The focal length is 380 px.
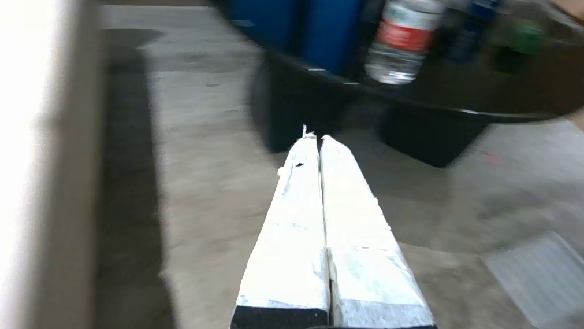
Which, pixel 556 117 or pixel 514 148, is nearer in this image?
pixel 556 117

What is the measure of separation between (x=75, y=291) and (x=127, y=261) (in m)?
0.343

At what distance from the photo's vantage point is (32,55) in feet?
1.692

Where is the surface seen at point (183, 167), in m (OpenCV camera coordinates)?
(-0.288, 0.008, 0.984)

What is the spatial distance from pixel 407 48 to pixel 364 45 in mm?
150

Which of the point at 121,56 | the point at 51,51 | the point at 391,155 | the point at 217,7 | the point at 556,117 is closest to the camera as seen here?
the point at 51,51

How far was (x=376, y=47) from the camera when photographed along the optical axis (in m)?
0.588

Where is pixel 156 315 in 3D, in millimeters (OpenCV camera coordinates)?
(-265, 294, 717)

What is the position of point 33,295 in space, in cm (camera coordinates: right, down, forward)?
(-21.6, 10.9, 30.3)

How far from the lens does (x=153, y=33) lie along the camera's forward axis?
56.24 inches

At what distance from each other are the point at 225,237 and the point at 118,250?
231 mm

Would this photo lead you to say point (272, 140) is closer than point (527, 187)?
Yes

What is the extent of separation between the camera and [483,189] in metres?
1.119

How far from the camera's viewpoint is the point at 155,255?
801 millimetres

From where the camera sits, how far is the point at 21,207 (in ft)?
1.144

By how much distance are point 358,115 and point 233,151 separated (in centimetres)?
46.0

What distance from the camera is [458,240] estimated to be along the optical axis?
0.970 metres

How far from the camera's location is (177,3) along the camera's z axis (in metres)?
1.635

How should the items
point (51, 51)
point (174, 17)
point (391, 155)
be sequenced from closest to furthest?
point (51, 51) < point (391, 155) < point (174, 17)

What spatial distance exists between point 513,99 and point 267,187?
0.582 m

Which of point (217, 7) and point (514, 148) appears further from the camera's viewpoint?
point (514, 148)

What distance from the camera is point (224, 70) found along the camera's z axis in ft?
4.377

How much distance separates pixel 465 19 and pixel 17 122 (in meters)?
0.875
